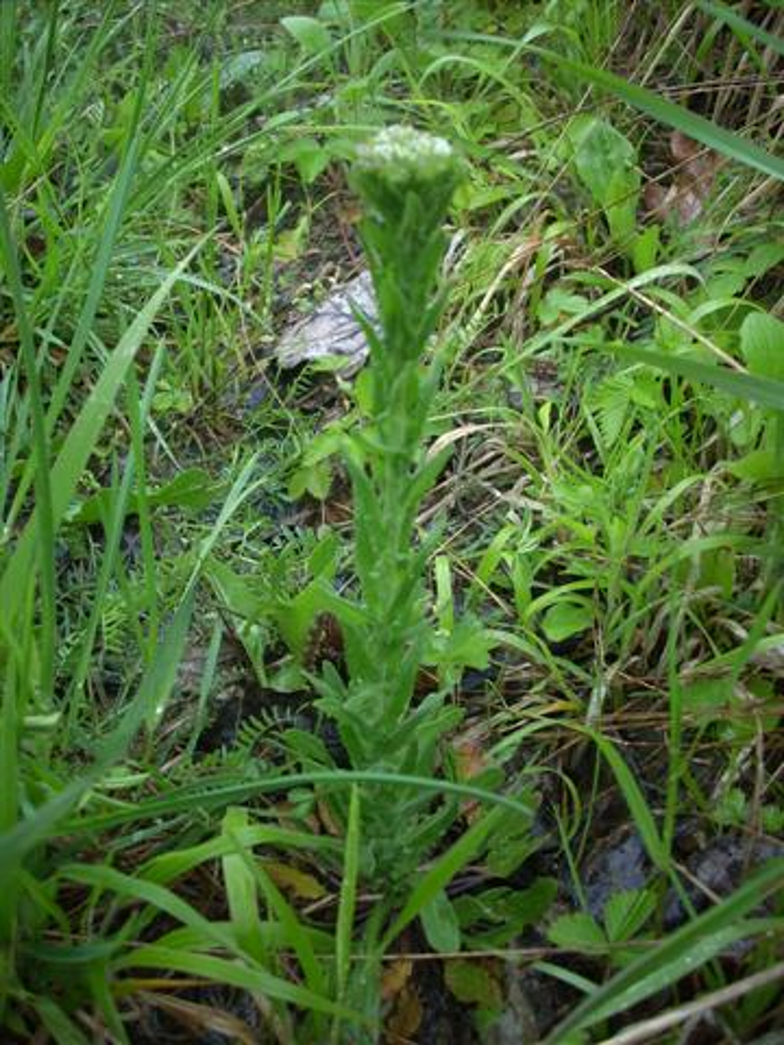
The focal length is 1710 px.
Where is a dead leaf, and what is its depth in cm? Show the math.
Pixel: (295, 880)
Edge pixels: (262, 865), (323, 895)
Size in pixels = √((323 − 262)² + (895 − 865)²) = 68 px
Physical size ≈ 2.6 cm
Depth = focal length × physical size / size in pixels = 1710 × 2.6 / 68 = 65.4 cm
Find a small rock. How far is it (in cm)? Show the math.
Pixel: (332, 329)
Edge pixels: (284, 369), (373, 294)
Size in pixels = √((373 − 284)² + (369 − 294)²) = 116 px
Physical size ≈ 6.3 cm
Depth = focal length × physical size / size in pixels = 1710 × 6.3 / 116 = 92.9 cm
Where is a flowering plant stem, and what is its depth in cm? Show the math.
Pixel: (395, 499)
Edge pixels: (388, 884), (401, 127)
Size in pixels = √((401 − 388)² + (884 − 127)²) = 757 px
Physical size ≈ 26.8 cm
Depth = focal length × physical size / size in pixels = 1710 × 26.8 / 757 = 60.5 cm
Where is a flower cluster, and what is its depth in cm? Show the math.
Pixel: (408, 173)
Edge pixels: (353, 166), (458, 181)
Size in pixels = √((458 − 353)² + (181 − 166)²) = 106 px
Physical size ≈ 3.4 cm
Depth = focal length × physical size / size in pixels = 1710 × 3.4 / 106 = 54.8 cm
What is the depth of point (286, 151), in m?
0.982
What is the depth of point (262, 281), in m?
0.964
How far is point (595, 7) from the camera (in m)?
0.973
